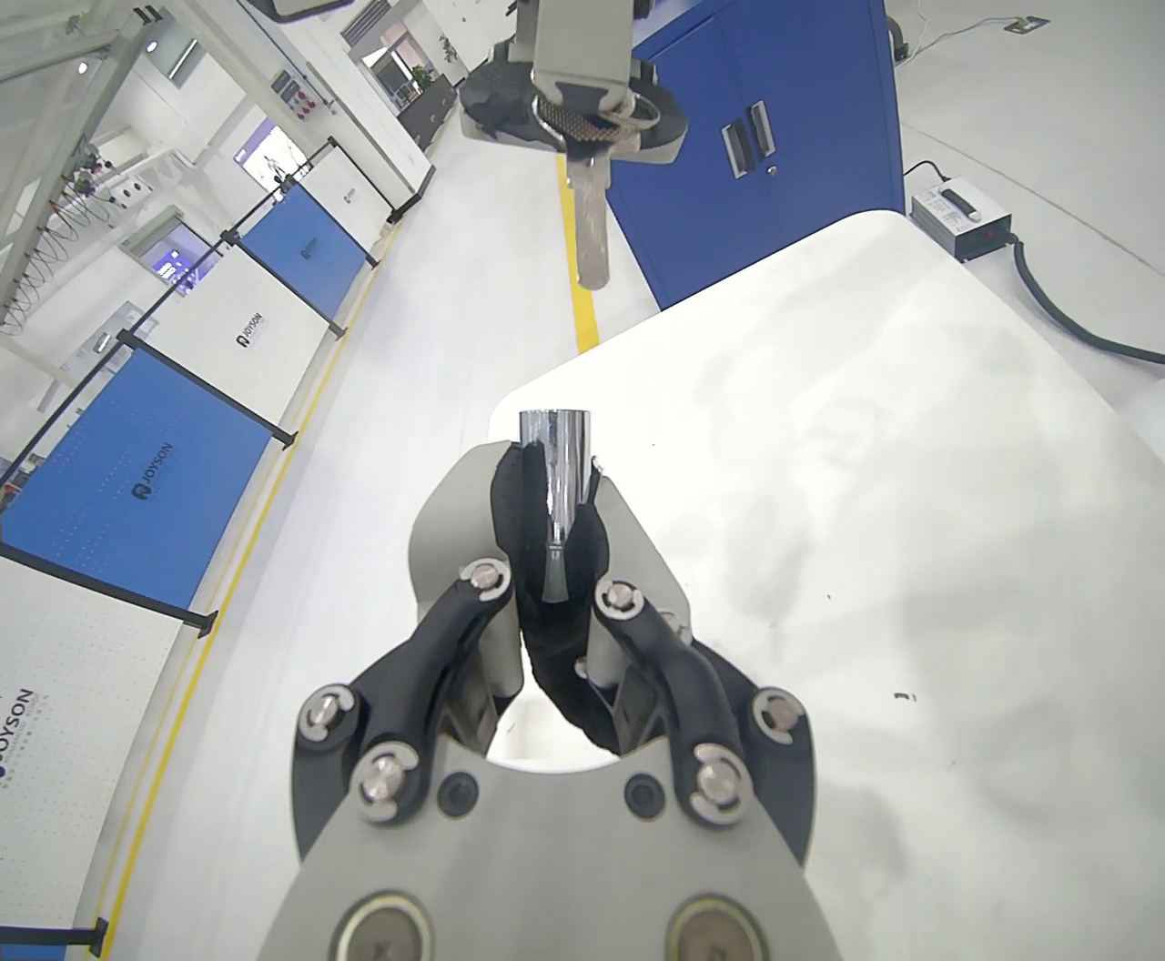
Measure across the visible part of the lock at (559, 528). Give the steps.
Real size ≈ 4.9 cm
Edge pixels: (553, 409), (563, 599)
Size in pixels = √((563 - 553)² + (599 - 409)²) = 190 px
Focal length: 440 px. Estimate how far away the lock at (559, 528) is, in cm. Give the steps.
Distance from the camera = focal length · real size / size in pixels = 440 · 4.9 / 190 = 11.3 cm
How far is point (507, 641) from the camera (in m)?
0.088
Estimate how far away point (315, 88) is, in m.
4.125
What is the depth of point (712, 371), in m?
0.507
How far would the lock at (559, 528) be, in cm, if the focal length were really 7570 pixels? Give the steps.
Distance from the camera = focal length · real size / size in pixels = 7570 · 4.9 / 190 = 195.2 cm
